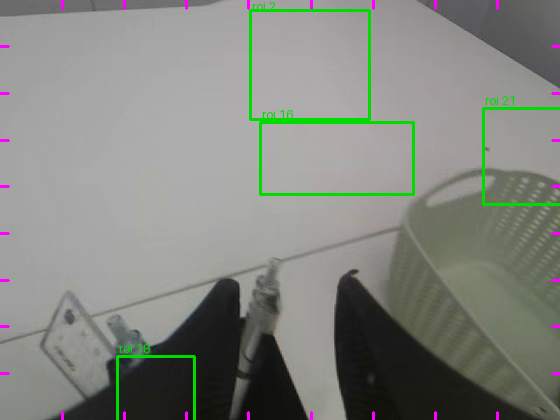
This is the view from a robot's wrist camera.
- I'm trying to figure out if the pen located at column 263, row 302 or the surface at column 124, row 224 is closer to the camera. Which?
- the pen located at column 263, row 302
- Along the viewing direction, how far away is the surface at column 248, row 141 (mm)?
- 483 mm
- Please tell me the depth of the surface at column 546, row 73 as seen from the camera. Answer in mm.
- 783 mm
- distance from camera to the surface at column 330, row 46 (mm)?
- 697 mm
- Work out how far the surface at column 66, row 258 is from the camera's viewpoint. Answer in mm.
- 344 mm
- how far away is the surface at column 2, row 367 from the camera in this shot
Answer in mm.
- 277 mm
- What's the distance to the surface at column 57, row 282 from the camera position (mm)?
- 327 mm
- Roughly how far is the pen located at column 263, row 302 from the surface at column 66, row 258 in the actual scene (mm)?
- 229 mm
